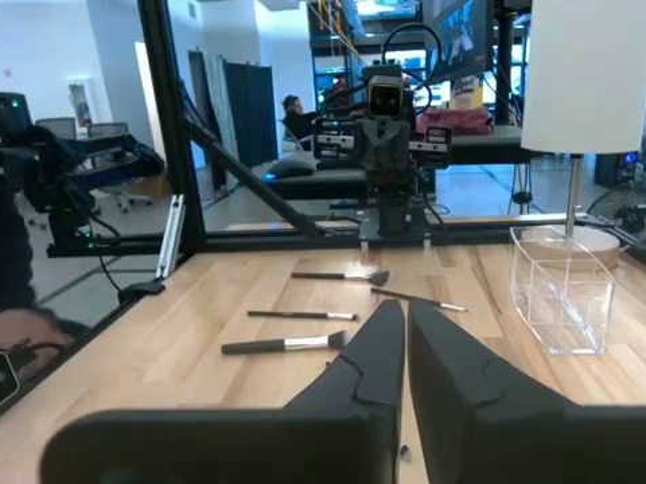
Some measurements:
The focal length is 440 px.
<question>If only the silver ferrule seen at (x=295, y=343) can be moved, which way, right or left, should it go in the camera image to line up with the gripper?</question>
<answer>Right.</answer>
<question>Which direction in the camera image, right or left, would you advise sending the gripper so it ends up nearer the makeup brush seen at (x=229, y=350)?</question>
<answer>Left.</answer>
